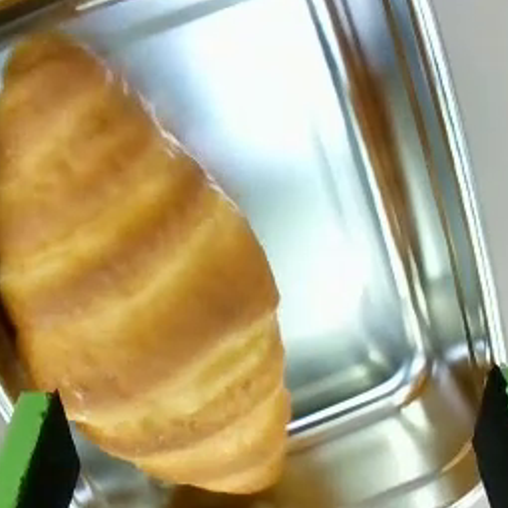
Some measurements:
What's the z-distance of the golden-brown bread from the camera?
16.5 cm
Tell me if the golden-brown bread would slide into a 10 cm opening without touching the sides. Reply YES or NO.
YES
